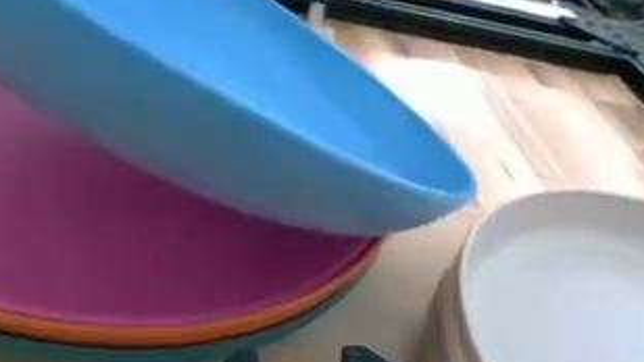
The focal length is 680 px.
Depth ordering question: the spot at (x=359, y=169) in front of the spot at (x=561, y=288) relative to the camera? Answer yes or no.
yes
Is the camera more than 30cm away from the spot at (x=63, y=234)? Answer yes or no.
no
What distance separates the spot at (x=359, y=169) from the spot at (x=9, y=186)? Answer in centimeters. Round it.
12
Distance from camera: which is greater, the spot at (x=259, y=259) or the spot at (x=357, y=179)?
spot at (x=259, y=259)
